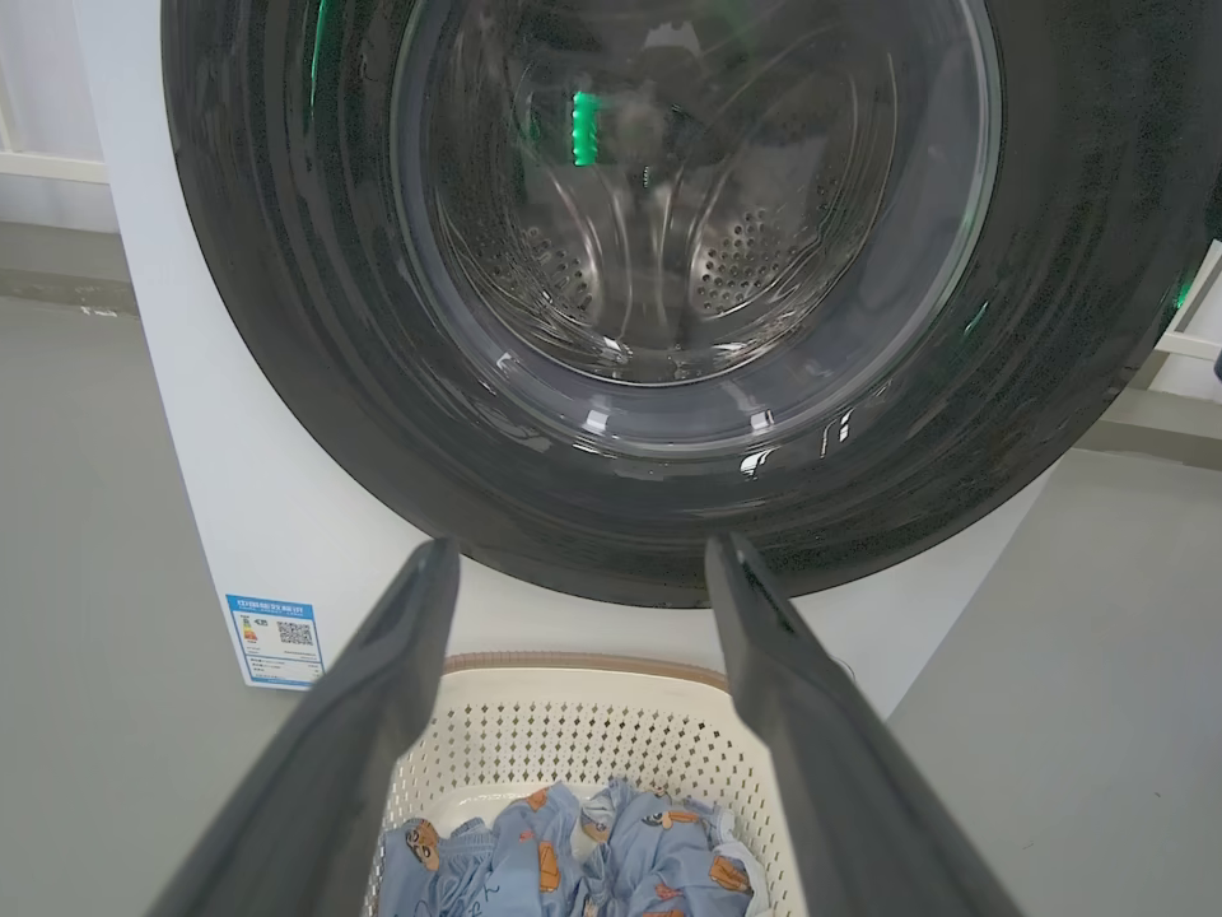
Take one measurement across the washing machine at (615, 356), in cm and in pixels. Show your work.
True size ≈ 54.5 cm
Edge pixels: (152, 356), (1143, 356)
Apparent size = 1143 - 152 = 991 px
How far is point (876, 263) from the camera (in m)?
0.36
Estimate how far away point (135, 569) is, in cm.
64.1
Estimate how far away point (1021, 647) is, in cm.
74.6
